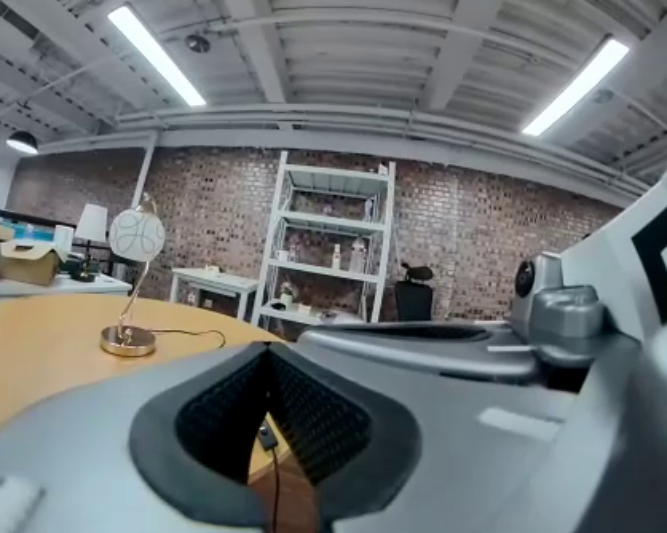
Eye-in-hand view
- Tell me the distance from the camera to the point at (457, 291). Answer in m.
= 2.61
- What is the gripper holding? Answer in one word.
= Nothing
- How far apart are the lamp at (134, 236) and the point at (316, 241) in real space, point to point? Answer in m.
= 2.20
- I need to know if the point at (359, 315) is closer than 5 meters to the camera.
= yes
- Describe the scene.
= A wide-angle view shows a room with a brick wall and a white ceiling with beams and long lights. A round wooden table is on the left, with white furniture and a dark chair further back. Grey and black robot parts fill the foreground.
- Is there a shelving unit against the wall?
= Yes, there is.
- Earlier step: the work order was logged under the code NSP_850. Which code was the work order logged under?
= The work order was logged under NSP_850.
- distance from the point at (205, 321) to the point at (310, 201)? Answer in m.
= 1.95
